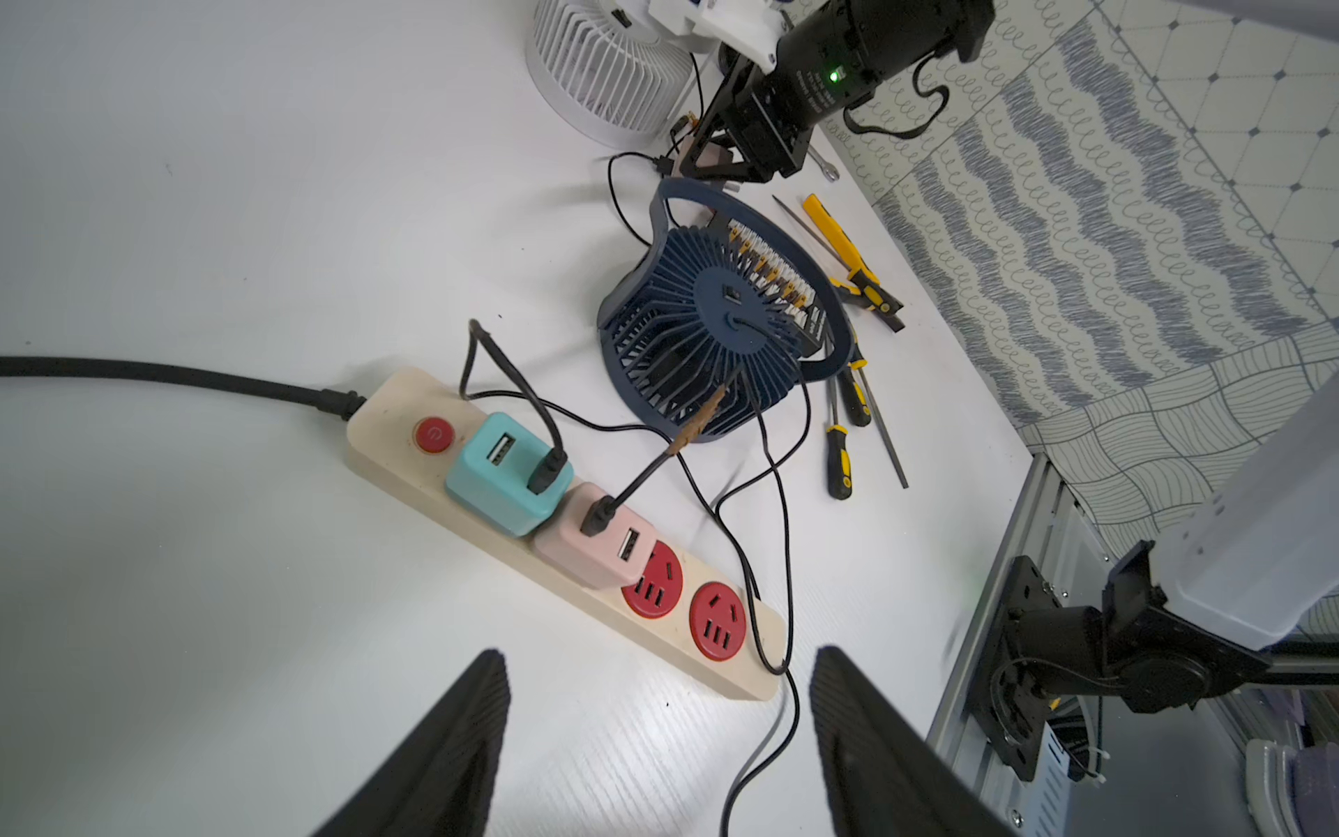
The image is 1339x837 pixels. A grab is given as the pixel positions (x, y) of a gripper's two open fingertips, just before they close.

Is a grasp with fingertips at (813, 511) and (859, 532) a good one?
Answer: No

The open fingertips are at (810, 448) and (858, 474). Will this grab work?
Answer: Yes

